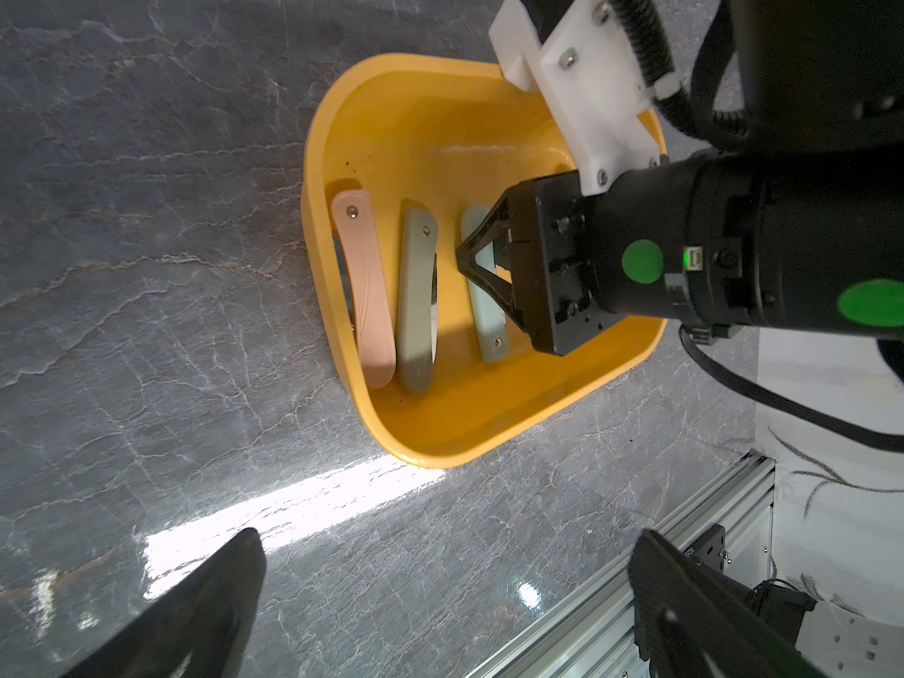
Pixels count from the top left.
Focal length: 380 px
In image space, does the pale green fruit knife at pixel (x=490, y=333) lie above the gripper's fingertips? yes
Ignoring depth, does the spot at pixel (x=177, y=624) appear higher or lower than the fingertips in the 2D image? lower
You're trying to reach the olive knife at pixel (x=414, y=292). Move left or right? left
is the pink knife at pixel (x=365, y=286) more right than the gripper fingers no
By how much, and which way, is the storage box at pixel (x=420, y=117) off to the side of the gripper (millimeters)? 10 millimeters left
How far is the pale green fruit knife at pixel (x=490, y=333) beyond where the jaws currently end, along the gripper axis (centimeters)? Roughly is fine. 17 centimeters
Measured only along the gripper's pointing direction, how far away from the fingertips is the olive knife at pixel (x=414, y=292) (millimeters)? 144 millimeters
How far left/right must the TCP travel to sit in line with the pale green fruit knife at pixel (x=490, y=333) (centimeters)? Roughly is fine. 3 centimeters right
